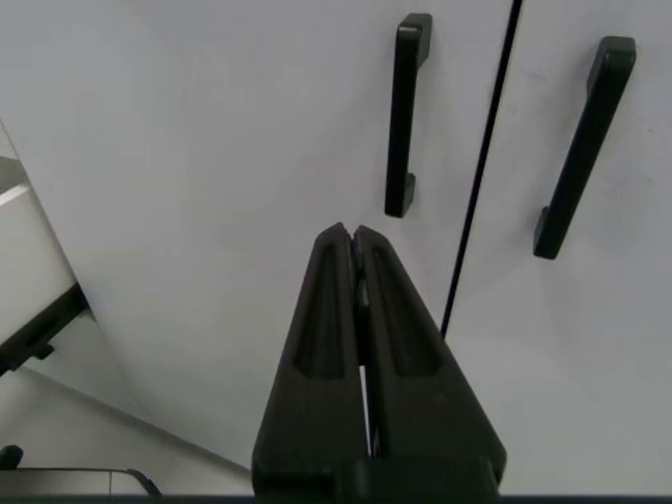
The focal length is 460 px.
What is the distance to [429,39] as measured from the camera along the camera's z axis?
0.681 ft

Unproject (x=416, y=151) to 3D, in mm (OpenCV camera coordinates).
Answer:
(43, -55, 250)

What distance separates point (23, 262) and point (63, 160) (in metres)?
0.144

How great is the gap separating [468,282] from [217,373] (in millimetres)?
307

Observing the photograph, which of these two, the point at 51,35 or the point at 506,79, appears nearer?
the point at 506,79

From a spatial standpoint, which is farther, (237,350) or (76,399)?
(76,399)

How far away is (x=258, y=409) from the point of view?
499 mm

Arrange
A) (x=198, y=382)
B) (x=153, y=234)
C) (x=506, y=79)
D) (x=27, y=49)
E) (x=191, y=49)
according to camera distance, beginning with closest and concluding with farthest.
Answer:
(x=506, y=79) → (x=191, y=49) → (x=27, y=49) → (x=153, y=234) → (x=198, y=382)

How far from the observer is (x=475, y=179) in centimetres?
25.2

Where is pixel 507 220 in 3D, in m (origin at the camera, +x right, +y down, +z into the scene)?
(0.094, -0.017, 0.253)

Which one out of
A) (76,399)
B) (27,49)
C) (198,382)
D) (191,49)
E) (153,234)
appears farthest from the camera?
(76,399)

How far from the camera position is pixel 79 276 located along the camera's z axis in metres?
0.480

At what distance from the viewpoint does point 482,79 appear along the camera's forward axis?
0.216m

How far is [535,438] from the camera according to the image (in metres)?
0.351

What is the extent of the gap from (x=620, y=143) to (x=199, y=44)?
0.737ft

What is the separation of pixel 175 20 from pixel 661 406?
14.69 inches

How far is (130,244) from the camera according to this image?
40.4cm

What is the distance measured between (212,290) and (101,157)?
141 millimetres

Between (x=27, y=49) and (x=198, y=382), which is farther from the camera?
(x=198, y=382)

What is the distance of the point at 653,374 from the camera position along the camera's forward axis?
27.4 cm

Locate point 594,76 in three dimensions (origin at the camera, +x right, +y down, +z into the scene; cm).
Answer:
(10.4, -7.1, 18.6)

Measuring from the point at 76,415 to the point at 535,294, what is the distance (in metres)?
0.771

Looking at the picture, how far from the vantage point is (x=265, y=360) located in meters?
0.433
